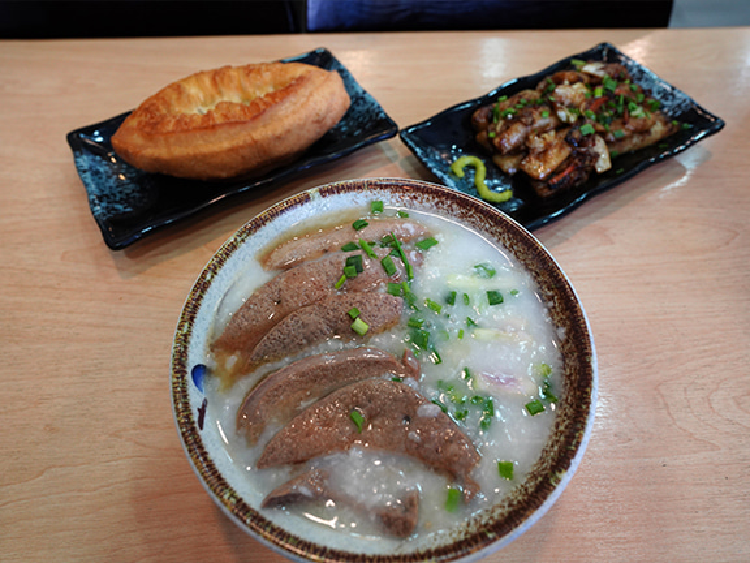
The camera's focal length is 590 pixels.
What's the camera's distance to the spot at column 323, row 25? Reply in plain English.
It's roughly 53.9 cm from the lens.

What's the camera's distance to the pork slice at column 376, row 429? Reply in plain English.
It's roughly 24.5 cm from the lens.

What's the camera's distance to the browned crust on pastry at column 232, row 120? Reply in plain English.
It's roughly 35.4 cm from the lens.

